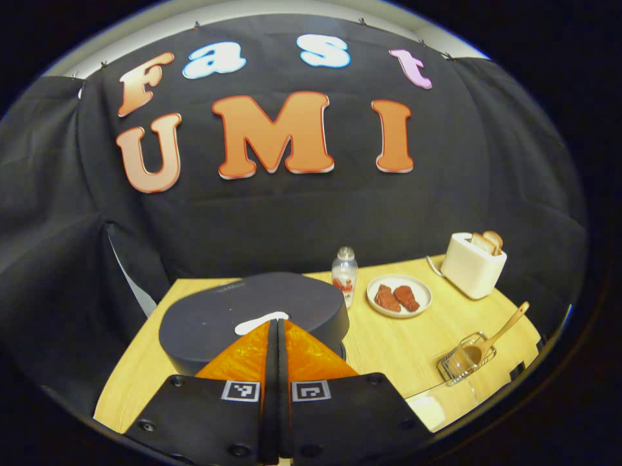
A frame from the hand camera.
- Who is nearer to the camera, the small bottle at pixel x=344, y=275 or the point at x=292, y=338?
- The point at x=292, y=338 is closer to the camera.
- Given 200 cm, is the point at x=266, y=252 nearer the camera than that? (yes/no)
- Yes.
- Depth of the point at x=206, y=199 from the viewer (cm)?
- That's 61.6 cm.
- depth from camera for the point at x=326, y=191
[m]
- About 0.657 m.
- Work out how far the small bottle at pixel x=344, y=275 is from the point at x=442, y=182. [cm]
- 61.2 cm or so.
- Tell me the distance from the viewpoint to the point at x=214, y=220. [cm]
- I'd say 65.3 cm.
